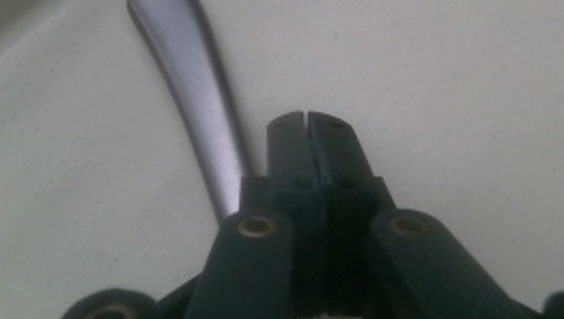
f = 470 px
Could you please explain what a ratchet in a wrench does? It lets the wrench turn a fastener in one direction while the handle swings back freely in the other.
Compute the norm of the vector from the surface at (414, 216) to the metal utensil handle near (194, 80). About 6.9 centimetres.
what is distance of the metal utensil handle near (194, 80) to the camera About 12.0 centimetres.
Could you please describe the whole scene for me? A black two-jawed gripper reaches in from the bottom of the view, with its jaws close together. Behind it to the left, a smooth, slightly curved silver-grey piece that looks like a handle lies on a pale, plain surface.
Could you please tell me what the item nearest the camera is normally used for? It is normally used for grasping and holding objects.
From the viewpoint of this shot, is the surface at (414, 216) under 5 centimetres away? No.
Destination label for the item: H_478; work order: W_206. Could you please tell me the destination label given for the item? The destination label is H_478.
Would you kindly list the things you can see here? Black gripper, silver-grey handle-like object, pale surface.
